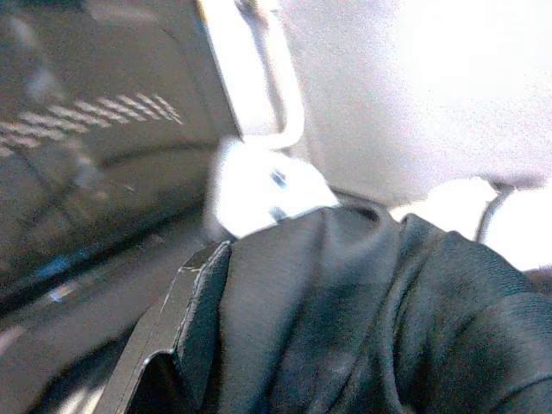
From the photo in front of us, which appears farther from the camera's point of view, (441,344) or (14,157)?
(14,157)

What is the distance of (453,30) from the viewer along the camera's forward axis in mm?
567

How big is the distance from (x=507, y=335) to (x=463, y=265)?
0.026 m

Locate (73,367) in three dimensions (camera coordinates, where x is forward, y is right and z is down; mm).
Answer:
(373, -219, 175)

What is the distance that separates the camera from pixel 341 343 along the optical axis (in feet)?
0.298

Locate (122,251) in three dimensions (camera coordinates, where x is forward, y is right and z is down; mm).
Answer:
(407, -182, 54)

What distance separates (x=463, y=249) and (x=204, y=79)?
1.423 feet

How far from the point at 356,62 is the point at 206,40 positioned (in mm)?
355

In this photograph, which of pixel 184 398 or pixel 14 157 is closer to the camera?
pixel 184 398

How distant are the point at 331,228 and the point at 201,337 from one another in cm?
4.8

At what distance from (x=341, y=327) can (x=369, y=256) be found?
0.83 inches

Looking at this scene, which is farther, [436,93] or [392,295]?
[436,93]

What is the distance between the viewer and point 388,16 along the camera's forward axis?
24.65 inches

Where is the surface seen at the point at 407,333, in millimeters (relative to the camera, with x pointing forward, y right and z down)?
(88, 33, 33)

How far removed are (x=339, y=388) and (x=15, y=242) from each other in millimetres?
381

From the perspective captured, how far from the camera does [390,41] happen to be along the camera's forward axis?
25.27 inches

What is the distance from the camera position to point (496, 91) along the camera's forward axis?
562 millimetres

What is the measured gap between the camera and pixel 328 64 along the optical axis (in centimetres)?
74.4

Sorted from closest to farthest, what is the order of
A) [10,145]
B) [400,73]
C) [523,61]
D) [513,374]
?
[513,374] < [10,145] < [523,61] < [400,73]

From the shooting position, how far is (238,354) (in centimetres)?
8.0

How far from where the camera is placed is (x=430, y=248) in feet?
0.333

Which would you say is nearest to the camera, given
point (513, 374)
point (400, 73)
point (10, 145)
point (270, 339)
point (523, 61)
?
point (513, 374)

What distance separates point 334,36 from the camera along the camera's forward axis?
2.330 ft
